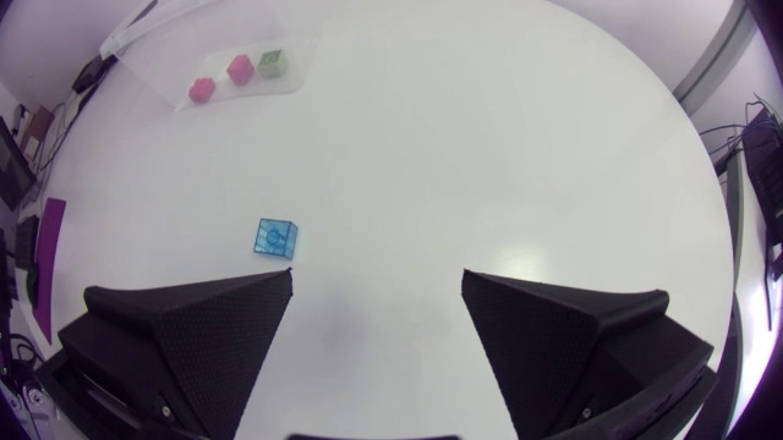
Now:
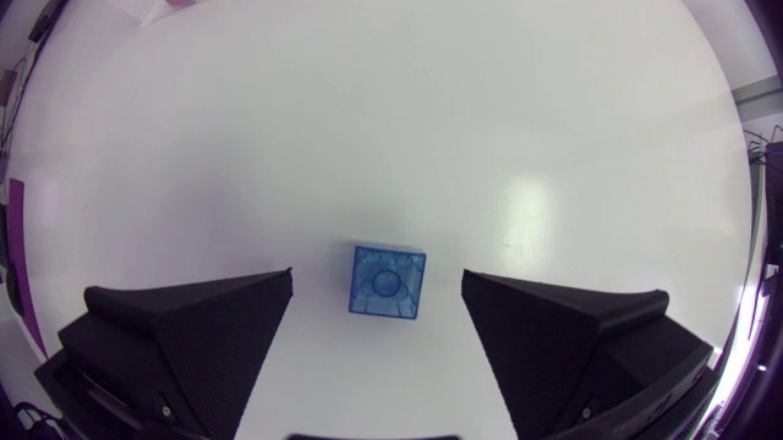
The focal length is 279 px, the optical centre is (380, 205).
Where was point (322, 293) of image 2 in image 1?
[250, 254]
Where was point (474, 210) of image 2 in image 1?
[330, 208]
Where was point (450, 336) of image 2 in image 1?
[317, 284]
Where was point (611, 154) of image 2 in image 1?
[445, 167]
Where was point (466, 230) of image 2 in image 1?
[326, 219]
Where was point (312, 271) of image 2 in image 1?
[247, 242]
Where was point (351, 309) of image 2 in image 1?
[255, 251]
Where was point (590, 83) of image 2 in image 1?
[430, 124]
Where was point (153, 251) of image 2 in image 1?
[168, 237]
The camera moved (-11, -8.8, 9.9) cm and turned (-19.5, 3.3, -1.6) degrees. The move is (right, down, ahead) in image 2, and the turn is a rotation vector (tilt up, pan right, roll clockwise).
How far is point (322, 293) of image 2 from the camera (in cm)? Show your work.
In image 1: (250, 254)
Lens distortion: too large to triangulate
Estimated depth ≈ 14.2 cm
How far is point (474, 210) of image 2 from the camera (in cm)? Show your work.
In image 1: (330, 208)
Lens distortion: small
Without the rotation = (330, 208) rotated by (19.5, -3.3, 1.6) degrees = (311, 107)
Disparity in x = 311 - 474 = -163 px
Pixels from centre = 311 - 380 = -69 px
Depth = (focal length × move right - pixels from centre × move ahead) / disparity = (279 × (-11) - (-69) × 9.9) / (-163) = (-3069 - (-683.1)) / (-163) = -2385.9 / (-163) = 14.6 cm
